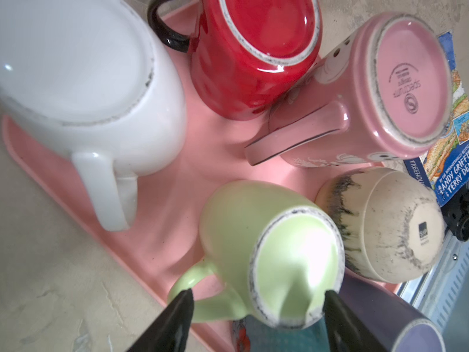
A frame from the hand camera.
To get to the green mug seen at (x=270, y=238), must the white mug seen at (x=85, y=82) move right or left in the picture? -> right
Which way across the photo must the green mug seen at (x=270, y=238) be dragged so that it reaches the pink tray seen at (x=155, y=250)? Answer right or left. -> left
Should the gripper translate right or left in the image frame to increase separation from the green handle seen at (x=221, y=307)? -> right
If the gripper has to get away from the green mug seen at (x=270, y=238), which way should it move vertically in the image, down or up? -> down
